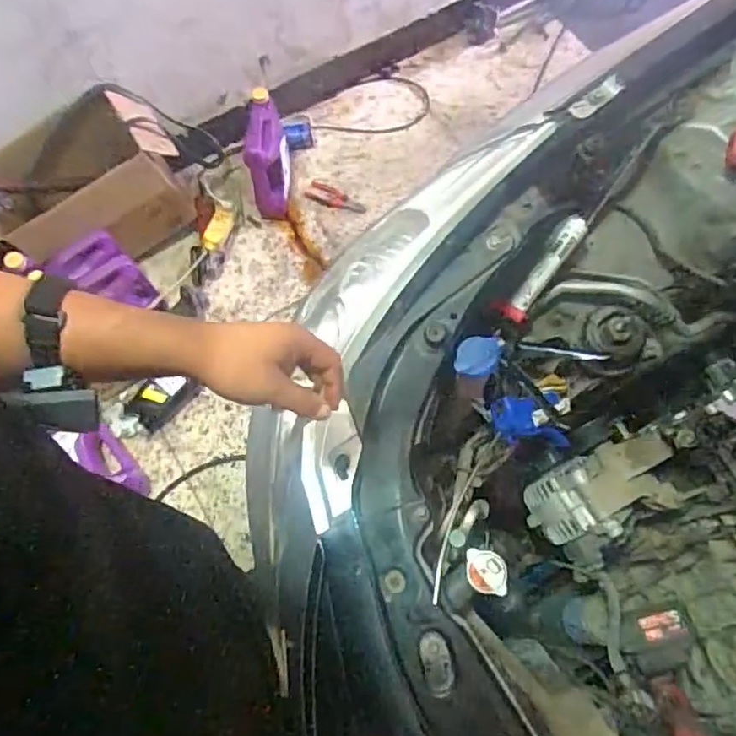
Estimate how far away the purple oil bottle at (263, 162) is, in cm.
175.7
